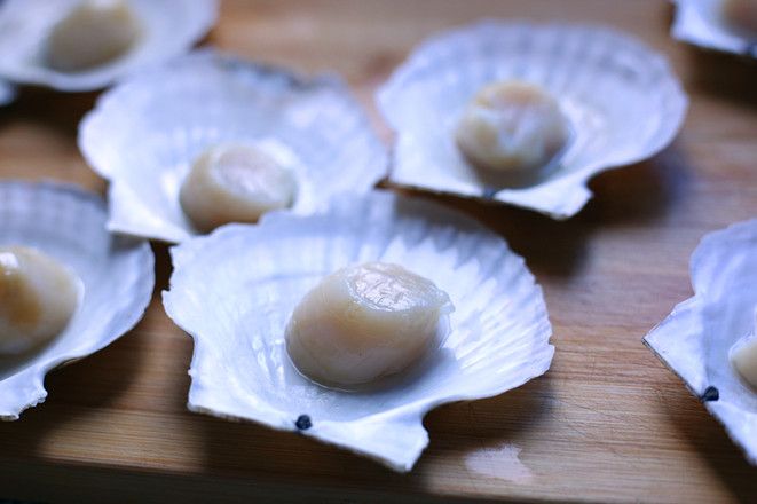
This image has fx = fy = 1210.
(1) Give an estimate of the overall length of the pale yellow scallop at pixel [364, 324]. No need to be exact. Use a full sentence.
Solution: The real-world length of the pale yellow scallop at pixel [364, 324] comes to approximately 4 centimeters.
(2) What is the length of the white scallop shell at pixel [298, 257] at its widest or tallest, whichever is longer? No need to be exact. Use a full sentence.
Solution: Along its longest axis, the white scallop shell at pixel [298, 257] measures 9 centimeters.
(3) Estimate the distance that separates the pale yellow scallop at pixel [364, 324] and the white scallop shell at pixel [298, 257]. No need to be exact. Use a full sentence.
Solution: Going straight from the pale yellow scallop at pixel [364, 324] to the white scallop shell at pixel [298, 257] covers 4 centimeters.
